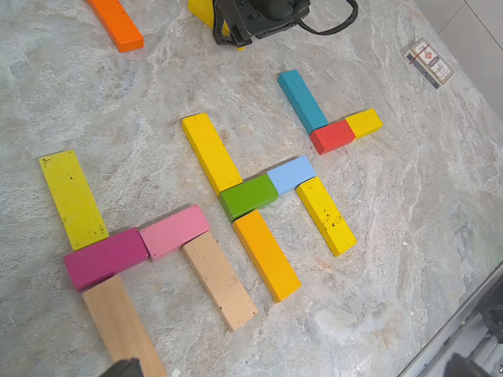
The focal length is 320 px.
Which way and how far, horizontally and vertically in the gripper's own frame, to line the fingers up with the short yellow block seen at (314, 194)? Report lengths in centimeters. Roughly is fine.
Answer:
It's 2 cm right and 10 cm down in the gripper's frame.
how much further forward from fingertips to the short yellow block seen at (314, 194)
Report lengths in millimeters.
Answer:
About 277 mm, forward only.
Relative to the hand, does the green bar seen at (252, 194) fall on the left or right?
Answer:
Going by the photo, left.
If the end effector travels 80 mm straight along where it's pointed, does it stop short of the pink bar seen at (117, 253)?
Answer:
Yes
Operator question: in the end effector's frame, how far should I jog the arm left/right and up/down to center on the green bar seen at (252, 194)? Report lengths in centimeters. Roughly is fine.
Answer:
To center the green bar seen at (252, 194) on the tool axis, the gripper moves 5 cm left and 8 cm down.
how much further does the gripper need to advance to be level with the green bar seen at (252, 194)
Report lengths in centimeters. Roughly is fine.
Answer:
About 25 cm.
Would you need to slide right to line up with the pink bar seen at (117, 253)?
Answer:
No
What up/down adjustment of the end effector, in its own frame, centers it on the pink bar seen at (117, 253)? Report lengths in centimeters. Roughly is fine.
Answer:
The gripper's vertical error to the pink bar seen at (117, 253), expressed in its own frame, is 9 cm down.
